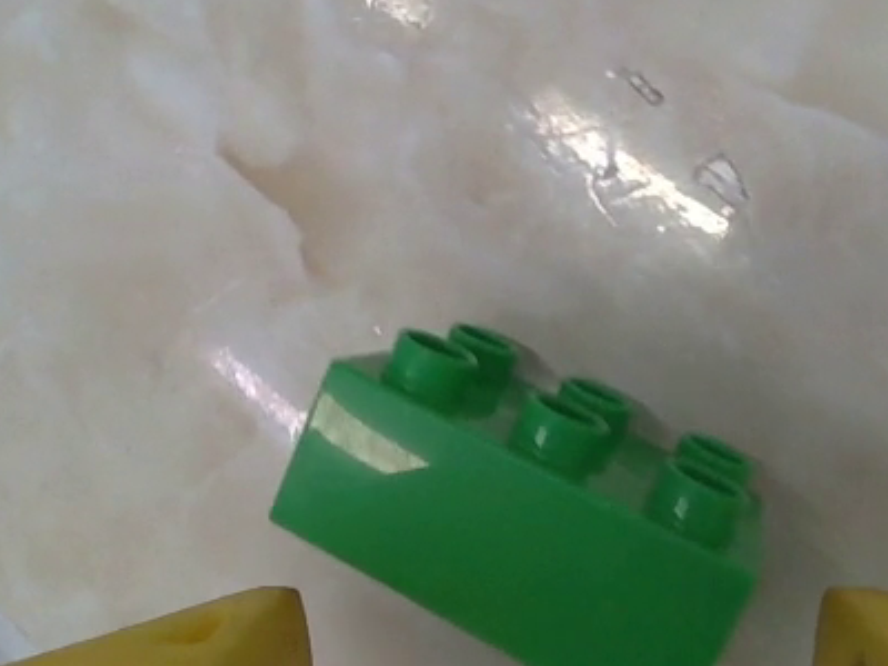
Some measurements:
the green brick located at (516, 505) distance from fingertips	18 mm
